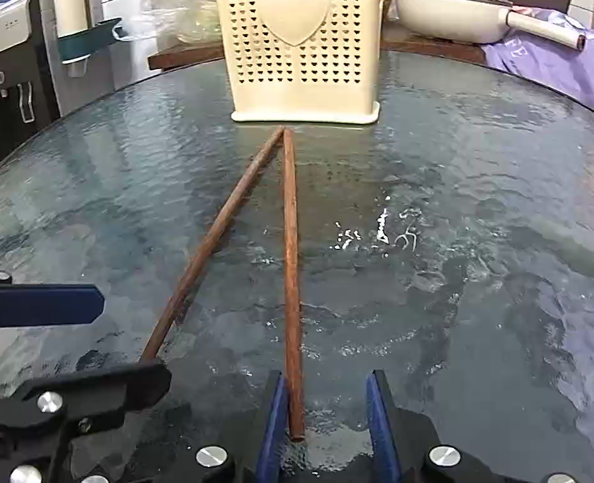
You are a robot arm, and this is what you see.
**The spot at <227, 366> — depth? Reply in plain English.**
Roughly 144 mm from the viewpoint.

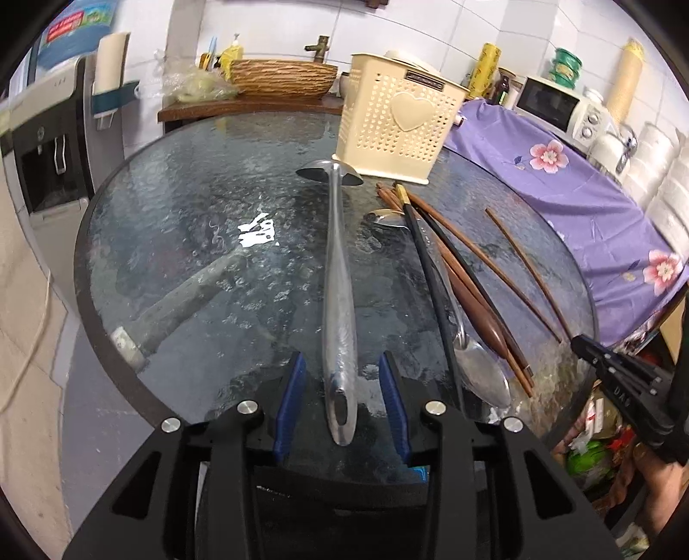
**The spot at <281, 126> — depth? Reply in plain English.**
Roughly 431 mm from the viewpoint.

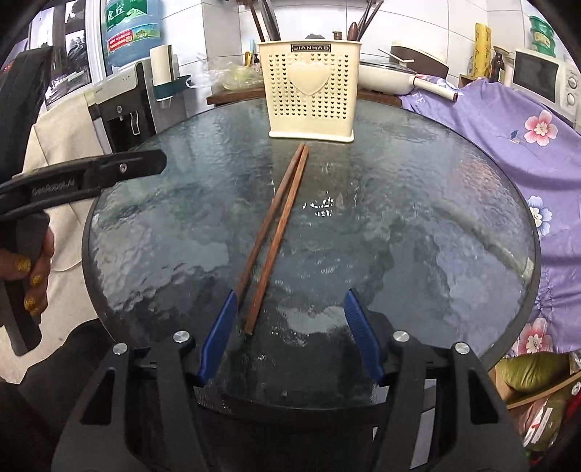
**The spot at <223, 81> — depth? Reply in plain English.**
Roughly 751 mm from the viewpoint.

